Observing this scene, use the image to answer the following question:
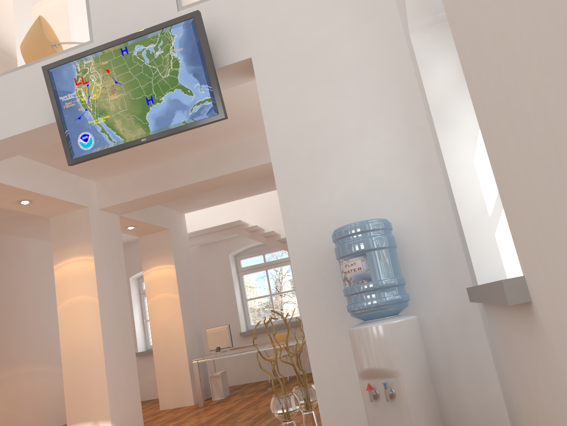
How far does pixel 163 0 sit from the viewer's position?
406cm

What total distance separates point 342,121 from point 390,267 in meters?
1.16

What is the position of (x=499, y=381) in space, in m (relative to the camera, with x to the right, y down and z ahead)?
(1.28, 1.00, 2.91)

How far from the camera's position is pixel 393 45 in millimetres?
3463

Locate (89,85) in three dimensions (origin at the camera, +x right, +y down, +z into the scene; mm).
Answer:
(-1526, -1002, 3872)

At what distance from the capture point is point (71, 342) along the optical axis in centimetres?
633

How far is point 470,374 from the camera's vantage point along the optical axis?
2.99 meters

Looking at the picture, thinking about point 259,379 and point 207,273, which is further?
point 207,273

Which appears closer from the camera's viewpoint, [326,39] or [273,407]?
[273,407]

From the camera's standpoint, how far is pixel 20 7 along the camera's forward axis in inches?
177

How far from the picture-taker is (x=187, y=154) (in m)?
6.52

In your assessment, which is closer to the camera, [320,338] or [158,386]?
[320,338]

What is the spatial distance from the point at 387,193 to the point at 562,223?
89.8 inches

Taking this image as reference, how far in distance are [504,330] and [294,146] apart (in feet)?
6.23

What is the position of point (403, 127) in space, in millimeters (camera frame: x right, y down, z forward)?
(821, -583, 3346)

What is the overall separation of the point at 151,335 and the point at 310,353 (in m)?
5.88

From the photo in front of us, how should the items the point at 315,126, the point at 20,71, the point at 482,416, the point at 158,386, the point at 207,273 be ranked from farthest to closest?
the point at 207,273
the point at 158,386
the point at 20,71
the point at 315,126
the point at 482,416

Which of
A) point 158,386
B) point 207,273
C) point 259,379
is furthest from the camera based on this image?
point 207,273

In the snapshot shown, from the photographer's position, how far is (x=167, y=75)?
3.73 m

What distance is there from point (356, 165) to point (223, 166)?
3263 mm

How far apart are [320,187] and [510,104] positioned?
226cm

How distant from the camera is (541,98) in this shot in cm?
97

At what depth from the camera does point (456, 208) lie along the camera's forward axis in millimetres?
2912
